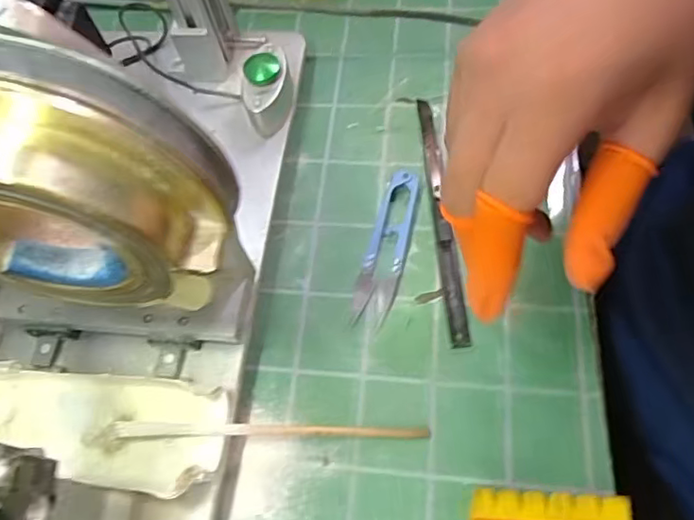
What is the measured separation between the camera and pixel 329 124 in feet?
1.33

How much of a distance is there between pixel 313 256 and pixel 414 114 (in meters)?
0.12

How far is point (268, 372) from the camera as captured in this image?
12.97 inches

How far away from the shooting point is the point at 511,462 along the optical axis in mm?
293

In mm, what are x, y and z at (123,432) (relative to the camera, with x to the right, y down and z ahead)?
(-109, 84, 285)

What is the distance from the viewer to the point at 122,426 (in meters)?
0.28

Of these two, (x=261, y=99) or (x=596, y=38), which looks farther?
(x=261, y=99)

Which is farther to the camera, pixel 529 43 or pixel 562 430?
pixel 562 430

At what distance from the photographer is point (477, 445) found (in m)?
0.30

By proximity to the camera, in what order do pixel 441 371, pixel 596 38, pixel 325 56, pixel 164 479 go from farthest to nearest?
pixel 325 56 > pixel 441 371 > pixel 164 479 > pixel 596 38

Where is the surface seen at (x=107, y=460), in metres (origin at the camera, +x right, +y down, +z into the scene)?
(-0.121, 0.101, 0.295)

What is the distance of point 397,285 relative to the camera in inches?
13.46

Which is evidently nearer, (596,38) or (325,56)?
(596,38)

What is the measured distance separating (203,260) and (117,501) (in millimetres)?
143

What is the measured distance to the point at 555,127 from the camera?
19.5 cm

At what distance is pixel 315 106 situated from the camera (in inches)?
16.34

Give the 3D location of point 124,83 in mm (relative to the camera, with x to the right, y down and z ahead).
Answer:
(-67, -53, 176)

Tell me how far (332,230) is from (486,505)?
0.18 m

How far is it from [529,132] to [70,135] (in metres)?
0.15

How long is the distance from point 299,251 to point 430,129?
12.2cm

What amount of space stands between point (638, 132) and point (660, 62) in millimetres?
25

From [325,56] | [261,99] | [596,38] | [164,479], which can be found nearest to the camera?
[596,38]

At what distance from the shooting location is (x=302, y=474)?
0.994 ft
